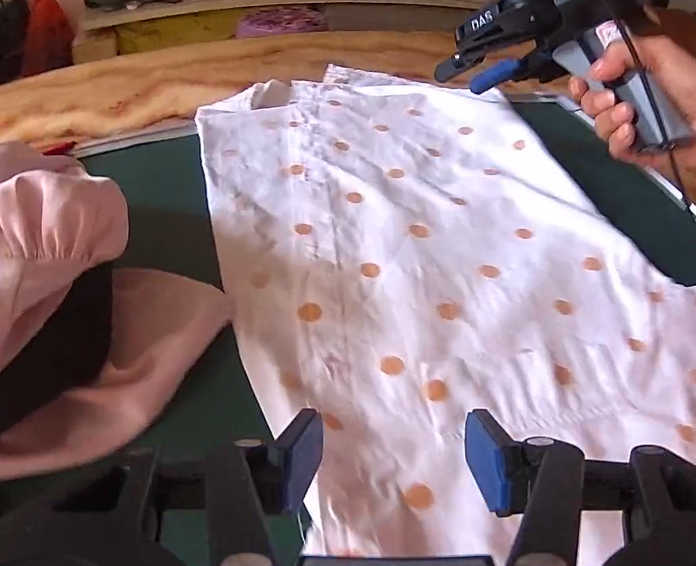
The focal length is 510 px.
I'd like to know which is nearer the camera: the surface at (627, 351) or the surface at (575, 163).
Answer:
The surface at (627, 351).
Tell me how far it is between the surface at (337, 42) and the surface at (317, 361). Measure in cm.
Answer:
55.1 centimetres.
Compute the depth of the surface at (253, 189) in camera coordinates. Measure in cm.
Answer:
37.2 centimetres.
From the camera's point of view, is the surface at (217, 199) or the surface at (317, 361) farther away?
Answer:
The surface at (217, 199).
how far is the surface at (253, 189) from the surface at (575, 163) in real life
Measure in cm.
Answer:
32.3 centimetres.
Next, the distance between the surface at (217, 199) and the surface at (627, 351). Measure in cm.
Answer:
30.6 centimetres.
